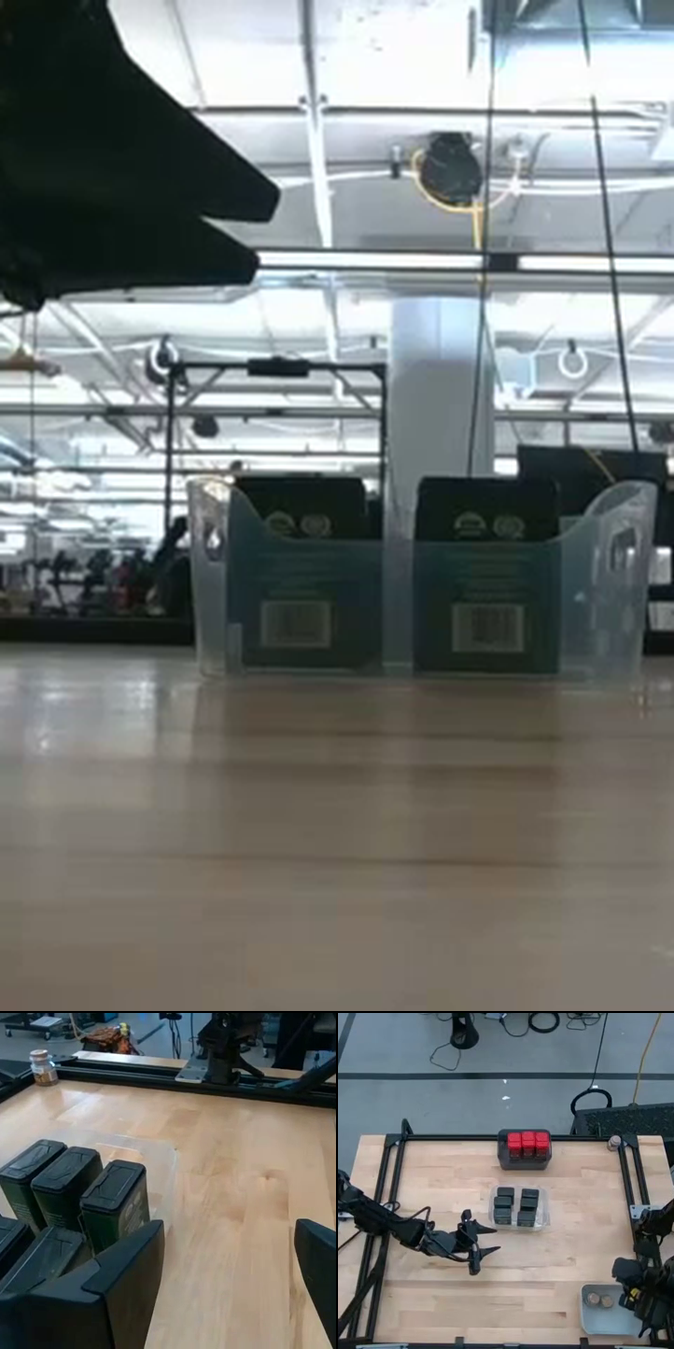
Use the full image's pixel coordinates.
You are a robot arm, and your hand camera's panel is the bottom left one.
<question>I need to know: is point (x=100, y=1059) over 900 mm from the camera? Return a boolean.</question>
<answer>False</answer>
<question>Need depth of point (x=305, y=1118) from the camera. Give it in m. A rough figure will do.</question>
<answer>0.48</answer>
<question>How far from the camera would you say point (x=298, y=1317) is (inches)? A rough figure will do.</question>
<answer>9</answer>
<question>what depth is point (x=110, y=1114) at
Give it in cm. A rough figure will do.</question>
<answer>51</answer>
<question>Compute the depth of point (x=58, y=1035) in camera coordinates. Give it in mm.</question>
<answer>4074</answer>
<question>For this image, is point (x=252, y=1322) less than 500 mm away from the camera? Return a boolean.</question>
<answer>True</answer>
